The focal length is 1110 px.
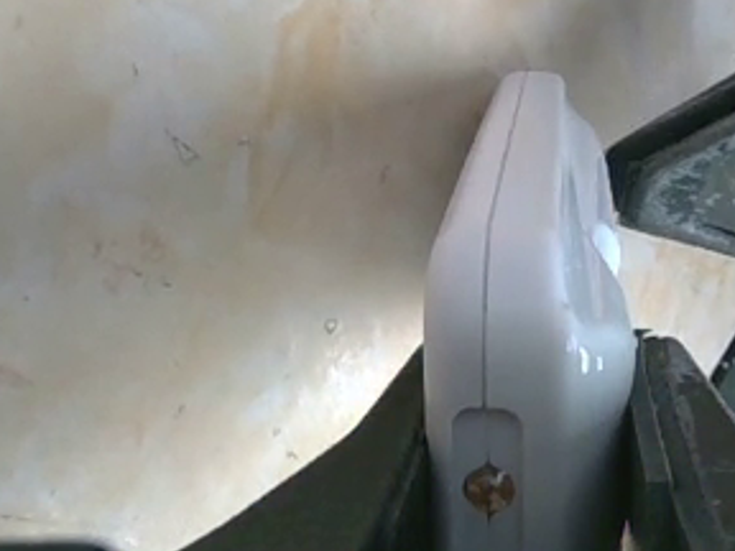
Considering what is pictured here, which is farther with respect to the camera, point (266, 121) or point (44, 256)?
point (266, 121)

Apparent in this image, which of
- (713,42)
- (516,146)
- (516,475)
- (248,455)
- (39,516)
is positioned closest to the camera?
(516,475)

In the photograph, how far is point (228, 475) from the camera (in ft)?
0.598

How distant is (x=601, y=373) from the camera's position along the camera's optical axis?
0.108 meters

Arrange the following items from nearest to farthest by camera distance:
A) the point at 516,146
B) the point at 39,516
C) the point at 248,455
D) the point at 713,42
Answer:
1. the point at 516,146
2. the point at 39,516
3. the point at 248,455
4. the point at 713,42

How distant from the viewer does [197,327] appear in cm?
17.1

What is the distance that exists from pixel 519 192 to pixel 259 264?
6.9 centimetres

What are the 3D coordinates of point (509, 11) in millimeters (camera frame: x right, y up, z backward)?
(29, 54, -222)

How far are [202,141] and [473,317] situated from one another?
2.91 inches

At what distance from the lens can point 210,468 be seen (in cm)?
17.8

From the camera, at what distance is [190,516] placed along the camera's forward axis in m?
0.177

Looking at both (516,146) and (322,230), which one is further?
(322,230)

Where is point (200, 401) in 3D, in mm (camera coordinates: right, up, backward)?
(-24, -19, -174)

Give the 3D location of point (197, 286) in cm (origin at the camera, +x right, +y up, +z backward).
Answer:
(-2.4, -0.1, -16.9)

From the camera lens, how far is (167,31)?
0.156 m

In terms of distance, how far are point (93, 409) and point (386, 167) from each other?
0.225 feet

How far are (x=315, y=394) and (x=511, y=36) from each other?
3.31 inches

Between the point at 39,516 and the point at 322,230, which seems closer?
the point at 39,516

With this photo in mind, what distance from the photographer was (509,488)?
0.106 metres

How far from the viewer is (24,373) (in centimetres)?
14.9

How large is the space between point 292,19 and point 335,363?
0.061 m

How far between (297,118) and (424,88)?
0.115ft

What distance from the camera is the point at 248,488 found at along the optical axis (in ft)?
0.612
